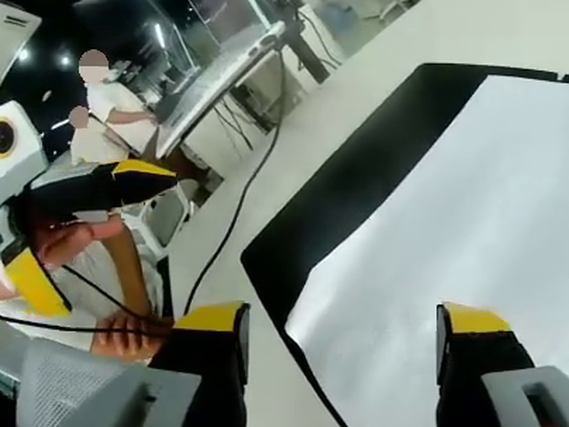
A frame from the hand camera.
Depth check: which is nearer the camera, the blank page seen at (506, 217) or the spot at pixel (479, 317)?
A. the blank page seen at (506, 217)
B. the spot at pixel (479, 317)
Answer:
B.
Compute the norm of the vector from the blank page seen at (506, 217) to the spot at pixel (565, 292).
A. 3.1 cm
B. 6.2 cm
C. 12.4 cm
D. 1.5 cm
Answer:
B.
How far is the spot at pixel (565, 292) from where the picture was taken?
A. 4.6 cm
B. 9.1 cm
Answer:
B.
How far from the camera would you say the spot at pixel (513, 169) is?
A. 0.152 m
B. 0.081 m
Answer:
A.
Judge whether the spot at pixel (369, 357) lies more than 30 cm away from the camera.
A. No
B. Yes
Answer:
A.
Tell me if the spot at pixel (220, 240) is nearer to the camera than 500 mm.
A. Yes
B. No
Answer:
A.
